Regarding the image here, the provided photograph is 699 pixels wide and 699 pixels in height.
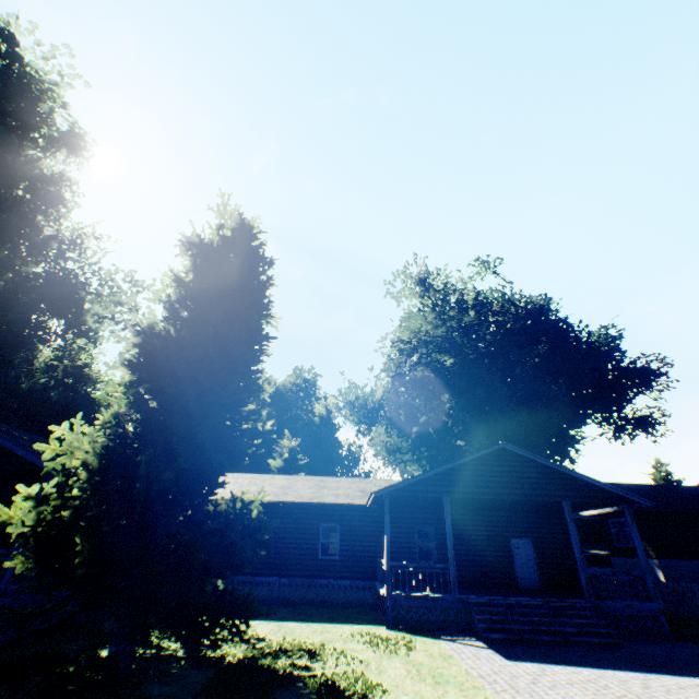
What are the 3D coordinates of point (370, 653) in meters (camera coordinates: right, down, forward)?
(0.58, 8.32, 9.56)

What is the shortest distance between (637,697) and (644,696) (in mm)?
233

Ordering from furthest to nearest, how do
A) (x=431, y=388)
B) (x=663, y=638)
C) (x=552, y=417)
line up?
(x=552, y=417) → (x=431, y=388) → (x=663, y=638)

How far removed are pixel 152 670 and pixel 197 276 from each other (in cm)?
977

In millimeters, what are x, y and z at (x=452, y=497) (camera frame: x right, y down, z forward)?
(4390, 6295, 14867)

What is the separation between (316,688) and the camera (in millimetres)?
6887

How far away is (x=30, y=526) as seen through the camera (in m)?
6.50

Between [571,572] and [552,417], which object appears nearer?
[571,572]

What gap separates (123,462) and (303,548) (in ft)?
43.6

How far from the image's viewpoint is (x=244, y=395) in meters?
10.1

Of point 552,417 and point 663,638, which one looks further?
point 552,417

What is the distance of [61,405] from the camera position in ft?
105

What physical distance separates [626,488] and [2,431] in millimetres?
41507

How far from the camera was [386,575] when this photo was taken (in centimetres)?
1327

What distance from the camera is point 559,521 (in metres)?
18.7

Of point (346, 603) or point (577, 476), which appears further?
point (346, 603)

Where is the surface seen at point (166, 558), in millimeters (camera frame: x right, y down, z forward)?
(-3993, 4565, 7629)

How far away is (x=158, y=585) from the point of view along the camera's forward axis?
6.89 m

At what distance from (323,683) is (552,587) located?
50.4 feet

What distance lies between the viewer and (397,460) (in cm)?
3628

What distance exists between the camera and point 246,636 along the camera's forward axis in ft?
34.7

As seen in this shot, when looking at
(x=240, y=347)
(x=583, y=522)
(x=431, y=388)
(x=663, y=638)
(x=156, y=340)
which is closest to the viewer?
(x=156, y=340)

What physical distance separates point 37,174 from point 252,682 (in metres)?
38.9
